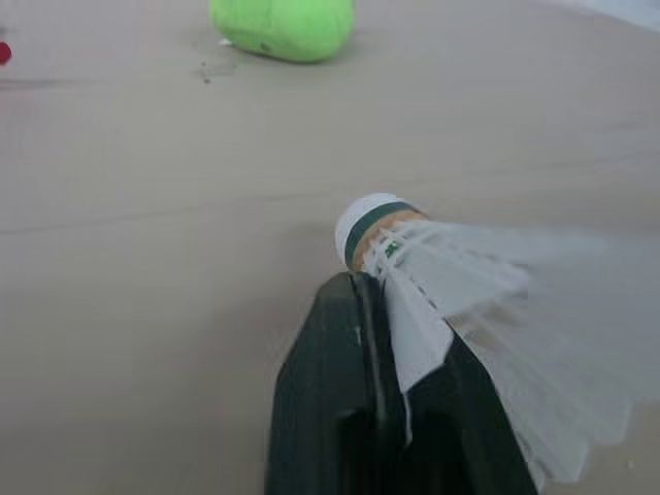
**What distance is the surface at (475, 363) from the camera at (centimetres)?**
6.4 centimetres

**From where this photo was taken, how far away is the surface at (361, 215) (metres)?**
0.113 metres

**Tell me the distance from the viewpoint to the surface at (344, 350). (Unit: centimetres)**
6.4 centimetres

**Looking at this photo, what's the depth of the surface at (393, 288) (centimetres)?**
7.9 centimetres

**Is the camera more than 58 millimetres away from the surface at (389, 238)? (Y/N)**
Y

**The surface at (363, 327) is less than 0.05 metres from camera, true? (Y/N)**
N

